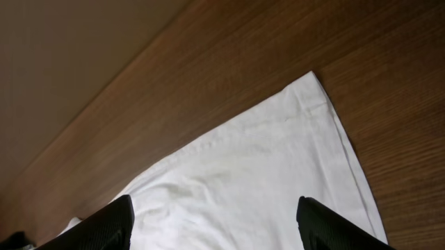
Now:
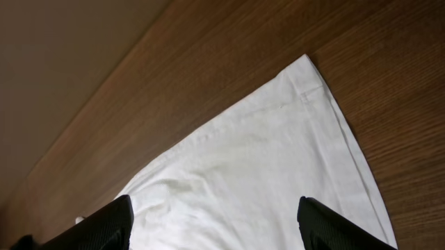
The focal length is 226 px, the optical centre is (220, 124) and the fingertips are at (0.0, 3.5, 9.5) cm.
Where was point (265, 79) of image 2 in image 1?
[271, 92]
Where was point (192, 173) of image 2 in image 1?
[193, 179]
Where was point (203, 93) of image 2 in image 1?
[209, 101]
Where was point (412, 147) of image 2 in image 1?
[410, 167]
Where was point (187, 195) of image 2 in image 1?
[187, 200]
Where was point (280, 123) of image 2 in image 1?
[283, 135]
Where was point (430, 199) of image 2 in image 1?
[426, 219]
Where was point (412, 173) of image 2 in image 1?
[409, 193]
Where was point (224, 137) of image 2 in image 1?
[227, 146]
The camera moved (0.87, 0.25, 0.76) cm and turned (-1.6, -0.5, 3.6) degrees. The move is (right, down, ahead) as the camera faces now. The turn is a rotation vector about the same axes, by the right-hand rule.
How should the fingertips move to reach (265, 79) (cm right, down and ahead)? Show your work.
Same point in image 1: (271, 92)
Lens distortion: small
With the camera's turn undone = (271, 92) rotated by (1.6, 0.5, -3.6) degrees = (271, 82)
Disparity in x = 271 - 265 = 6 px, too small to triangulate
Depth ≈ 27.3 cm
Right of the camera = (x - centre x) · depth / focal length = (265 - 220) · 27.3 / 226 = 5.4 cm
Down from the camera = (y - centre y) · depth / focal length = (79 - 124) · 27.3 / 226 = -5.4 cm
From the fingertips = (right, down, depth) - fingertips = (5.4, -5.4, 27.3) - (0.0, 3.5, 9.5) = (5.4, -8.9, 17.8) cm
Would closing now pinch that exact spot? no
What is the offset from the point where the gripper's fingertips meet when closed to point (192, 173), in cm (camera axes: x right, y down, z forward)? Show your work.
Same point in image 1: (193, 179)
Lens distortion: small
With the camera's turn undone = (193, 179) rotated by (1.6, 0.5, -3.6) degrees = (198, 174)
Disparity in x = 198 - 192 = 6 px, too small to triangulate
Depth ≈ 32.1 cm
Right of the camera = (x - centre x) · depth / focal length = (192 - 220) · 32.1 / 226 = -4.0 cm
Down from the camera = (y - centre y) · depth / focal length = (173 - 124) · 32.1 / 226 = 7.0 cm
From the fingertips = (right, down, depth) - fingertips = (-4.0, 7.0, 32.1) - (0.0, 3.5, 9.5) = (-4.0, 3.5, 22.6) cm
Would closing now pinch that exact spot? no
